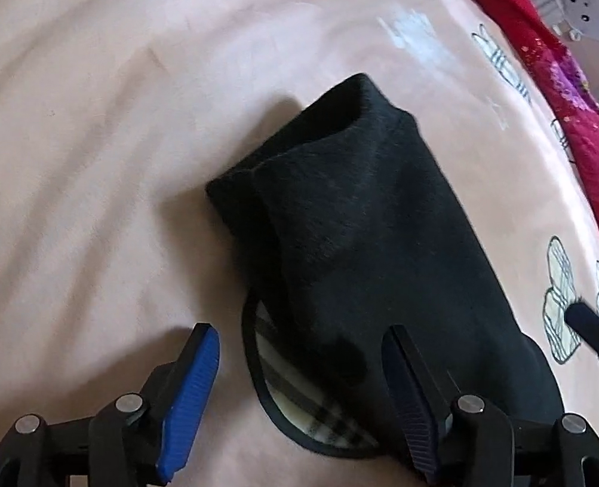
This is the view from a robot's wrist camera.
1. Next: the red floral quilt at (515, 13) or the spot at (199, 226), which is closer to the camera?
spot at (199, 226)
2. Camera-to-pink bedspread at (39, 104) range? [millimeters] Digits only.
110
3. Give the 3D distance separating the red floral quilt at (515, 13) and the pink bedspread at (39, 104). [millimeters] Digits only.
979
4. Distance of the spot at (578, 29) from the lens? [millimeters] Digits only.
1070
5. Is the spot at (178, 385) more than 48 mm from where the picture was taken? True or false?
true
